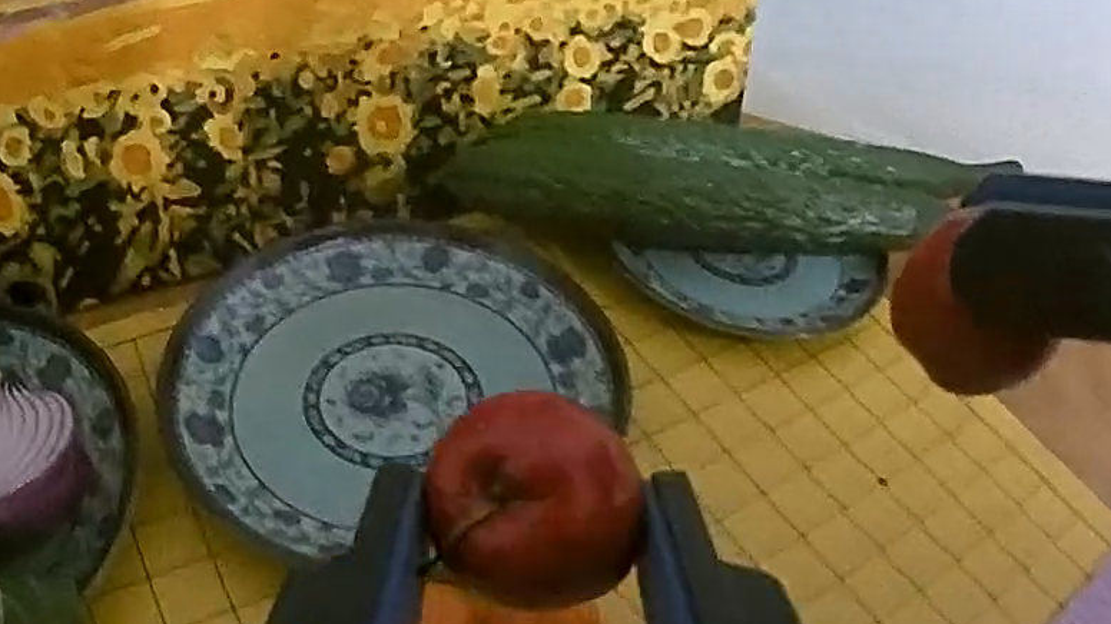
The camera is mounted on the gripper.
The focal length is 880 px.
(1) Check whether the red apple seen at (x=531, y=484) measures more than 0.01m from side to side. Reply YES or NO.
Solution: YES
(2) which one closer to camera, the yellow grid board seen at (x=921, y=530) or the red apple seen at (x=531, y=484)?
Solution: red apple
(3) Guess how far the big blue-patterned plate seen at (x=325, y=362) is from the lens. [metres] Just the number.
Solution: 0.341
